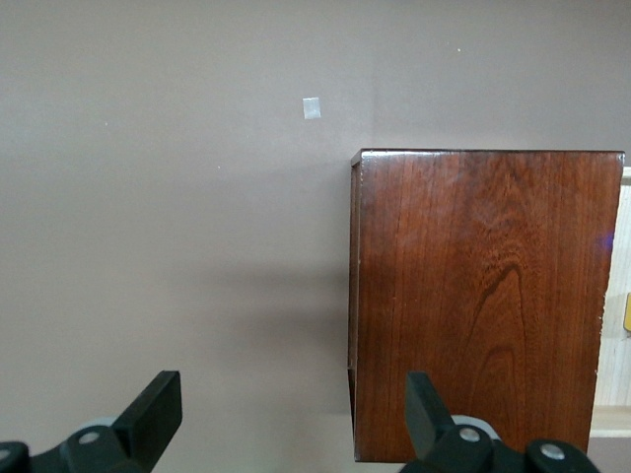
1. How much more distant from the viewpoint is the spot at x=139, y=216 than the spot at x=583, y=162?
It's 0.23 metres deeper.
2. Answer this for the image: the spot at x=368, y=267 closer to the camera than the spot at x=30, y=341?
yep
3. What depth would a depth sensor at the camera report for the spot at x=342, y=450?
I'd say 0.65 metres.
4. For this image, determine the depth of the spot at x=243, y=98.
It's roughly 0.57 metres from the lens.
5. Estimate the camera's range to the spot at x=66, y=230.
The camera is 0.60 metres from the spot at x=66, y=230.
